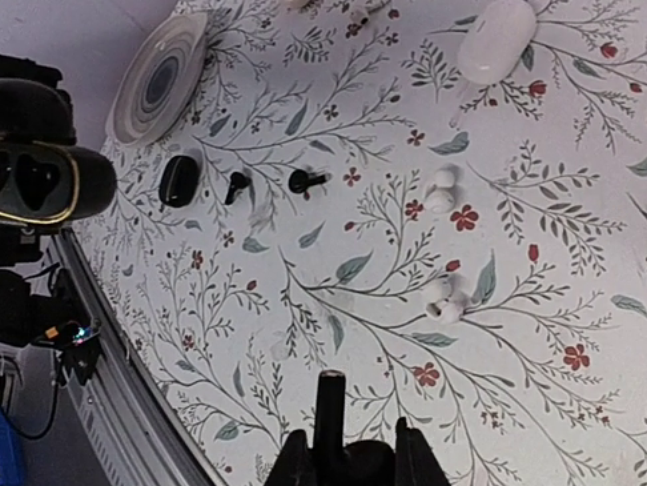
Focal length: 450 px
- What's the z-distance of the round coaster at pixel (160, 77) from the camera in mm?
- 537 mm
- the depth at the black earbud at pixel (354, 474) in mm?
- 78 mm
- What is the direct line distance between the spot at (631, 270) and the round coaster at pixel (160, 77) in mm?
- 553 mm
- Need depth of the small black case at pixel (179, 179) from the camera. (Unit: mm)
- 430 mm
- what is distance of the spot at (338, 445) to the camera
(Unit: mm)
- 85 mm
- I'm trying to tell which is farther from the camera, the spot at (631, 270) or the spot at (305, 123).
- the spot at (305, 123)
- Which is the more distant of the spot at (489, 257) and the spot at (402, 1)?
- the spot at (402, 1)
